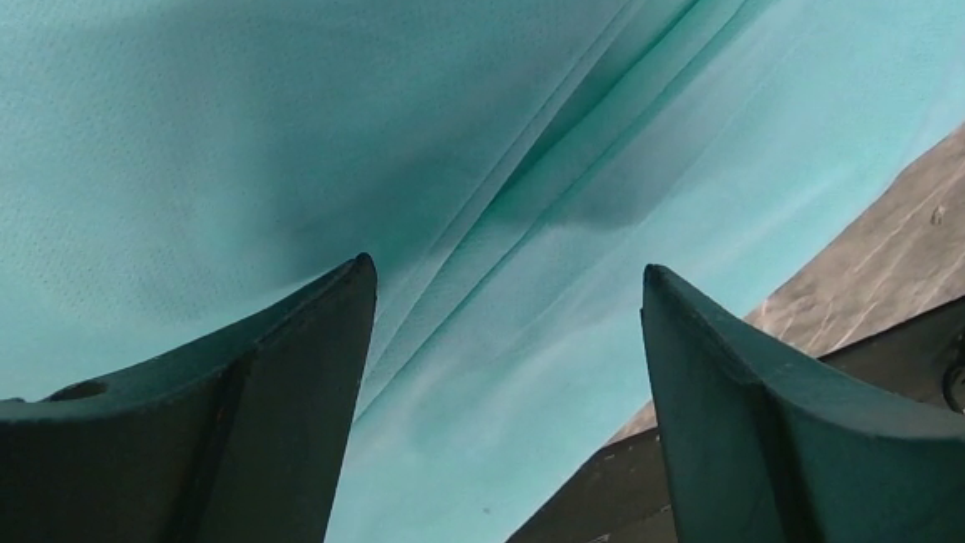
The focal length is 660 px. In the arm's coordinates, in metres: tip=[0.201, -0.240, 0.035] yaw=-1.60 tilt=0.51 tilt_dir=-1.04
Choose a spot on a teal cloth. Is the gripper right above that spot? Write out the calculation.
Teal cloth: pixel (525, 49)
Where the gripper would land: (470, 221)
Error right in the picture ≈ 0.017 m
Error up in the picture ≈ 0.044 m
Picture right, in the arm's axes = (cos(yaw), sin(yaw)) = (cos(-1.60), sin(-1.60)) = (-0.029, -1.000)
Picture up, in the arm's axes = (-sin(yaw), cos(yaw)) = (1.000, -0.029)
Move = error right * picture right + error up * picture up = 0.017 * (-0.029, -1.000) + 0.044 * (1.000, -0.029) = (0.044, -0.018) m
Target = tip + move = (0.201, -0.240) + (0.044, -0.018) = (0.245, -0.258) m
Distance to move = sqrt(0.044^2 + (-0.018)^2) = 0.048 m
Lined up (within 0.02 m)? 0.048 >= 0.02, so no
